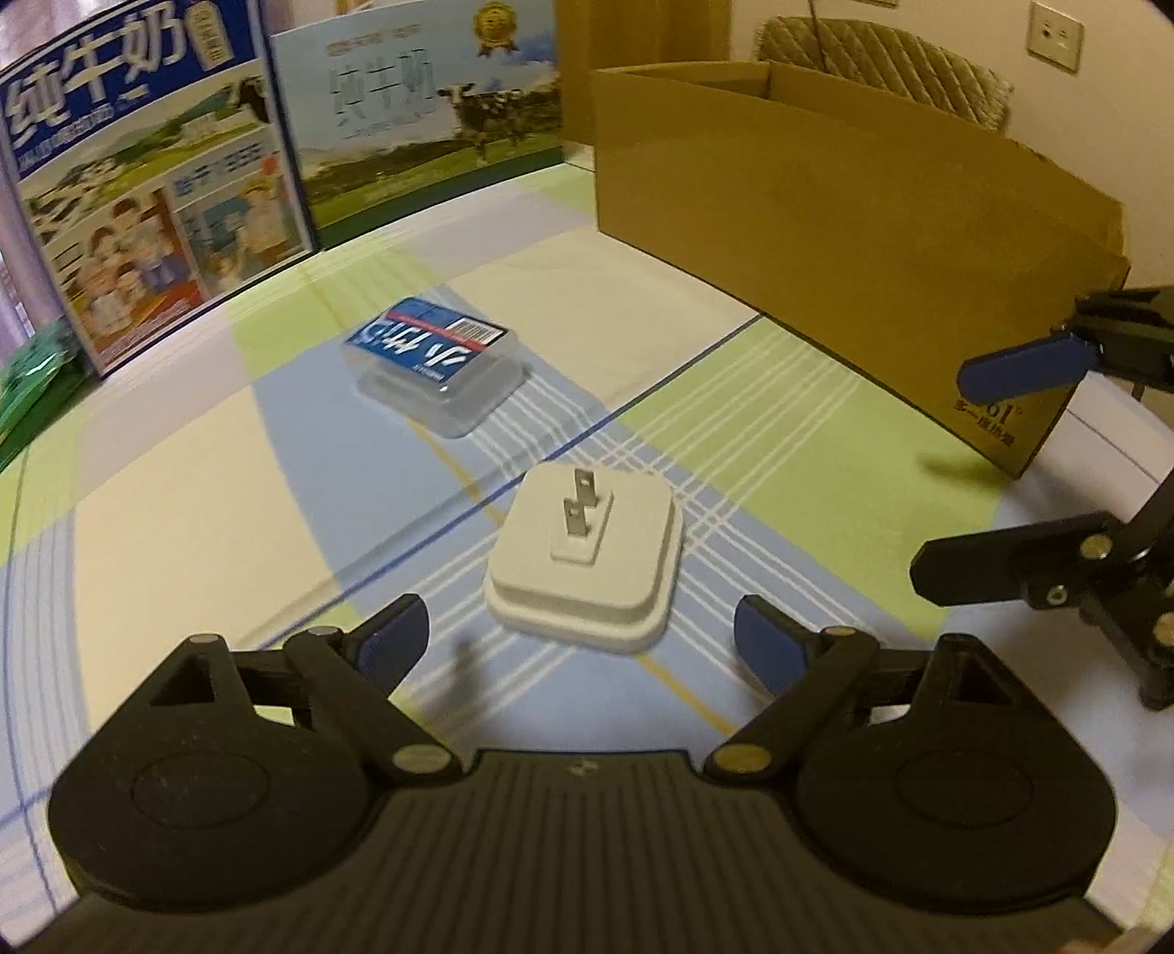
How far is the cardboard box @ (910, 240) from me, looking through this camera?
I'd say 20 cm.
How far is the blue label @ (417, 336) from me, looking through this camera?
I'd say 25 cm.
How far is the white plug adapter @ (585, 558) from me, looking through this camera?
I'd say 17 cm.
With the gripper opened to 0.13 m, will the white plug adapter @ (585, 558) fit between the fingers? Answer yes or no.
Yes
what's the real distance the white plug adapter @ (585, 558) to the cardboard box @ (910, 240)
20 cm or so.
